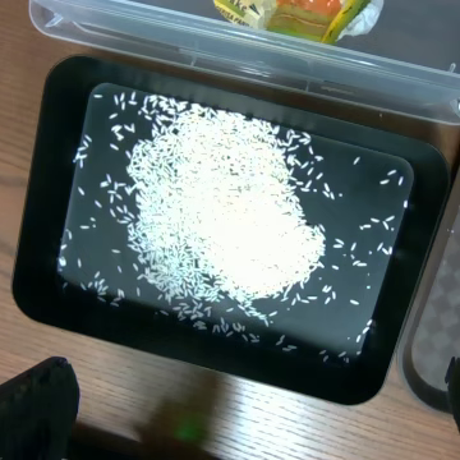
width (the black tray at pixel (341, 381)): 7.8 in
the black tray at pixel (341, 381) depth value: 12.3 in
real length of the black tray at pixel (341, 381): 11.1 in
